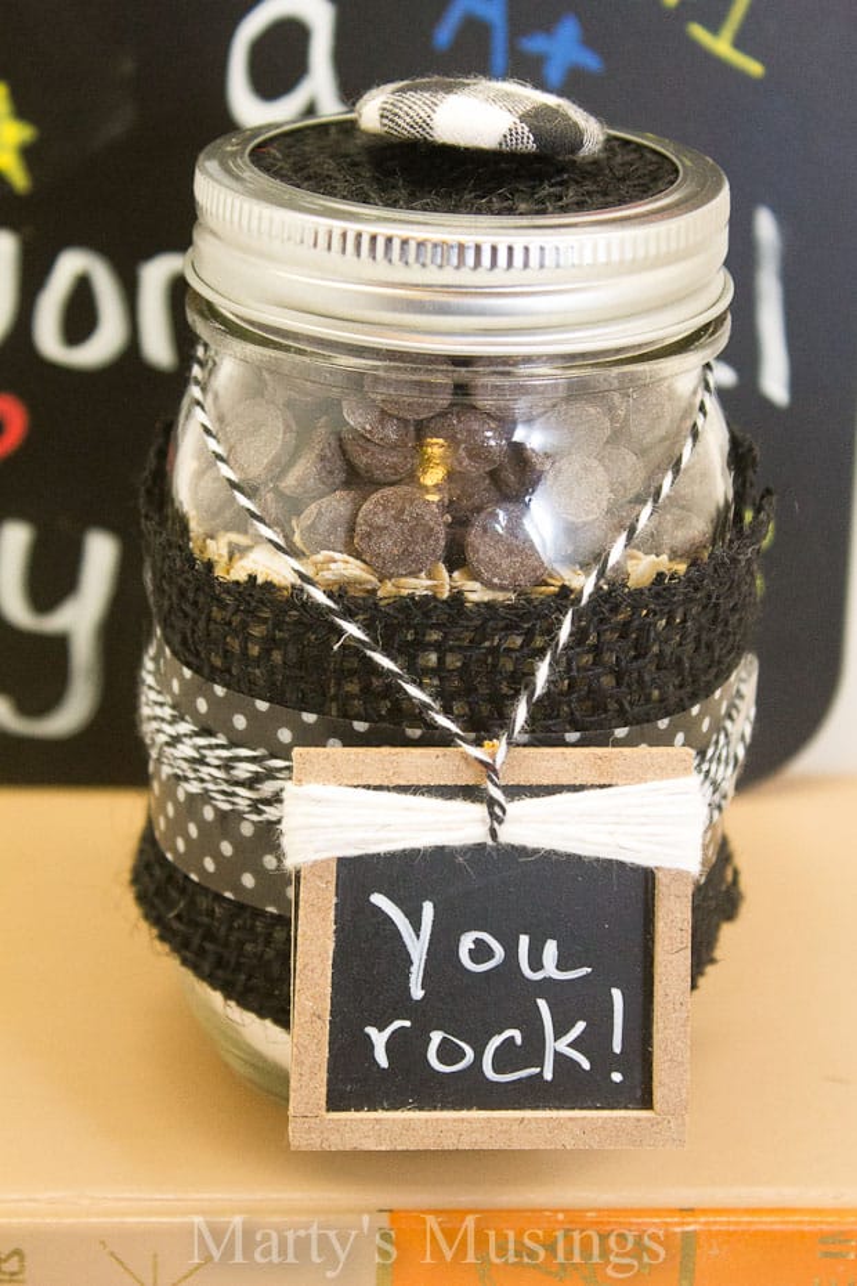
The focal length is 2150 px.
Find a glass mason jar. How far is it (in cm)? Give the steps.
Pixel: (449, 372)
Opposite edges: (201, 988), (691, 151)
Size in the image = √((691 - 201)² + (988 - 151)²) = 970 px
Actual size ≈ 12.8 cm
Distance from the camera = focal length × actual size / size in the image = 2150 × 12.8 / 970 = 28.4 cm
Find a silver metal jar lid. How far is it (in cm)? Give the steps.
Pixel: (459, 263)
Opposite edges: (190, 250), (729, 280)
Size in the image = √((729 - 190)² + (280 - 250)²) = 540 px
Actual size ≈ 6.9 cm
Distance from the camera = focal length × actual size / size in the image = 2150 × 6.9 / 540 = 27.5 cm
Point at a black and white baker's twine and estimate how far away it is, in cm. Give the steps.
Pixel: (268, 772)
Opposite edges: (152, 755), (745, 747)
Size in the image = √((745 - 152)² + (755 - 747)²) = 593 px
Actual size ≈ 8.4 cm
Distance from the camera = focal length × actual size / size in the image = 2150 × 8.4 / 593 = 30.5 cm
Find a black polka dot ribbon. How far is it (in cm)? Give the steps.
Pixel: (257, 743)
Opposite edges: (154, 780), (751, 726)
Size in the image = √((751 - 154)² + (780 - 726)²) = 599 px
Actual size ≈ 8.5 cm
Distance from the camera = focal length × actual size / size in the image = 2150 × 8.5 / 599 = 30.5 cm
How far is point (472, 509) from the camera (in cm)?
28.2
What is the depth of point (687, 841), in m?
0.28
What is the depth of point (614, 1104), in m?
0.29
